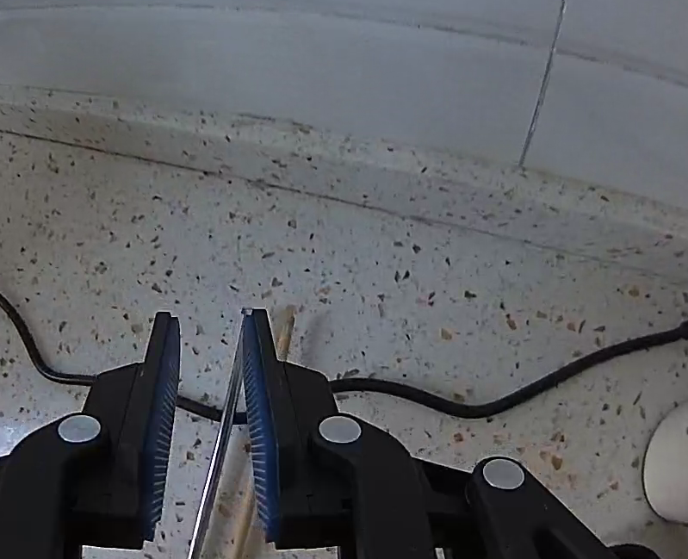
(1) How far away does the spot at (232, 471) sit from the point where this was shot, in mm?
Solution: about 256 mm
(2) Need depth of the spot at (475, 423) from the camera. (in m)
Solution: about 0.256 m
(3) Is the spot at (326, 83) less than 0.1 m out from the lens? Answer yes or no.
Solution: no
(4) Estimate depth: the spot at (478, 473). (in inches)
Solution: about 3.1 in
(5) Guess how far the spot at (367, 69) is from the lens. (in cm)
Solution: about 21.4 cm
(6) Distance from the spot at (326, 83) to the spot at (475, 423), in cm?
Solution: about 17.8 cm
